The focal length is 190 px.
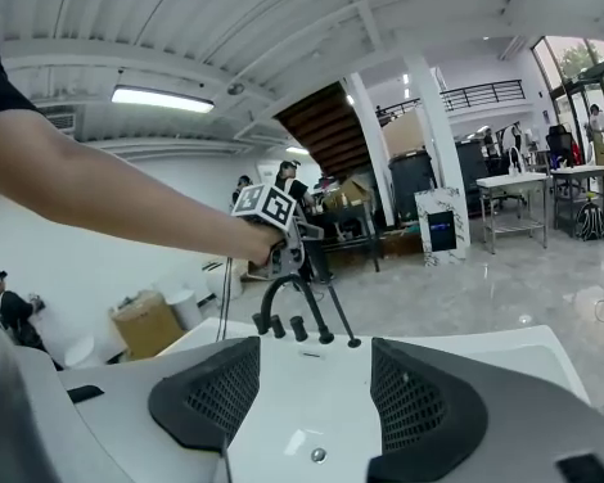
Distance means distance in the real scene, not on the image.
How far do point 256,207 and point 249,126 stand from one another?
3446 mm

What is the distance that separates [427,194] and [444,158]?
0.637 meters

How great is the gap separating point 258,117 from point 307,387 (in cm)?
358.0

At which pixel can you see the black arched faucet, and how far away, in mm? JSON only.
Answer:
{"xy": [266, 307], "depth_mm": 447}

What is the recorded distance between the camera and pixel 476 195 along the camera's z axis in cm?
202.2

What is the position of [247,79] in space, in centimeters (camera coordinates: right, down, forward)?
(-75.5, -220.9, 217.9)

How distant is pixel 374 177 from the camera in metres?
3.289

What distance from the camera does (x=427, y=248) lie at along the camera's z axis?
6.338 ft

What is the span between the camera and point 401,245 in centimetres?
248.2

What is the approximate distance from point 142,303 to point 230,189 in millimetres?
2762

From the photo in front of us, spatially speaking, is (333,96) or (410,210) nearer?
(410,210)

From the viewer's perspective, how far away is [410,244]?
7.931 feet

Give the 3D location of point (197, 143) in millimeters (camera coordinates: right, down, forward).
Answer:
(-1702, -1602, 2788)

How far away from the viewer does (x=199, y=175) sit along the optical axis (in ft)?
10.832

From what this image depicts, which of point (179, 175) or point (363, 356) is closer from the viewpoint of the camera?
point (363, 356)

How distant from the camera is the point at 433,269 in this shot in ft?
6.151

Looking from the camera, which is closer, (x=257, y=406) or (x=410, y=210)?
(x=257, y=406)

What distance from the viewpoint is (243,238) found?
0.941ft
